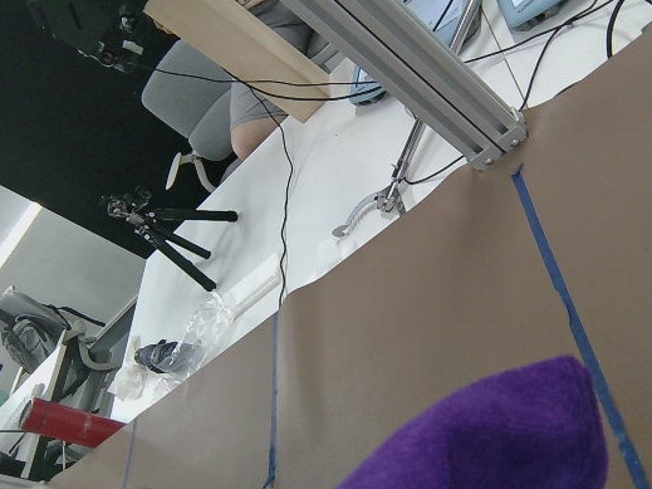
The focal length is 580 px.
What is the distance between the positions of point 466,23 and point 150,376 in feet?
3.272

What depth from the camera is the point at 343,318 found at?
70.6 cm

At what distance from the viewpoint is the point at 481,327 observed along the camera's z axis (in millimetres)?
533

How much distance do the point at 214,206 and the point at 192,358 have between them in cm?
47.7

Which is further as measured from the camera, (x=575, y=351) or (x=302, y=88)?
(x=302, y=88)

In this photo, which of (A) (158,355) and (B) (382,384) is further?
(A) (158,355)

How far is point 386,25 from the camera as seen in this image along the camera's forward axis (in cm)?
49.7

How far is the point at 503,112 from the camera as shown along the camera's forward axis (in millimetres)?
569

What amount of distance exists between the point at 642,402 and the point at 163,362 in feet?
3.341

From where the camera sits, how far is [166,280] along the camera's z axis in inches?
60.43

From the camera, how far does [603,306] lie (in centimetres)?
44.7

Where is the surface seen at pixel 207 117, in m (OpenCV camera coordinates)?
(-0.474, -0.510, 2.376)

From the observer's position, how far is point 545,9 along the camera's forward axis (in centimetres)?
80.0

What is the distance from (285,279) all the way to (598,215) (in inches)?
26.14

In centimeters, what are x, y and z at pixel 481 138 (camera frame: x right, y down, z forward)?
(15.9, -10.8, 58.7)

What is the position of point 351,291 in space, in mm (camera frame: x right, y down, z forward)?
(31, 58, 719)

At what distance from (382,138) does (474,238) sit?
18.70 inches

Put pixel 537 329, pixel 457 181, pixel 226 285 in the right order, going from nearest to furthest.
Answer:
pixel 537 329, pixel 457 181, pixel 226 285

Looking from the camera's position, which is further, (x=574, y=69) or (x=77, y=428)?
(x=77, y=428)

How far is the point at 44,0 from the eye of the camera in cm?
109.9

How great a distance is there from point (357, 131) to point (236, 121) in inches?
22.27

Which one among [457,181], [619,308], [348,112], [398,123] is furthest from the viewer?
[348,112]

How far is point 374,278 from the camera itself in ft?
2.271
